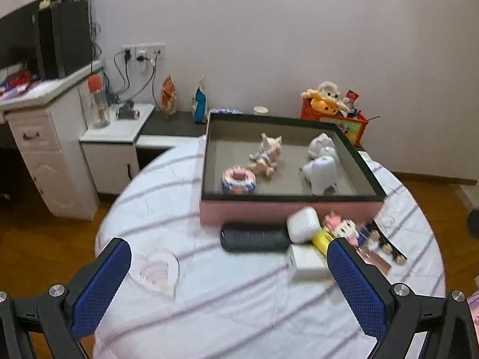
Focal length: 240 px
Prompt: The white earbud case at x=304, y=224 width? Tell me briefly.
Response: Maybe 42 millimetres.

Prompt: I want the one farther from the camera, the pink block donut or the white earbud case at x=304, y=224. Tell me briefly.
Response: My answer is the pink block donut.

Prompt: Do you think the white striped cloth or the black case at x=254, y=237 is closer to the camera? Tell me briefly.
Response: It looks like the white striped cloth is nearer.

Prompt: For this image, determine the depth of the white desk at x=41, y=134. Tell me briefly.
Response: Looks like 773 millimetres.

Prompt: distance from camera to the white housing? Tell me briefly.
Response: 358 millimetres, roughly.

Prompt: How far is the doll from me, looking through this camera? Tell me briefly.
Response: 391 millimetres, roughly.

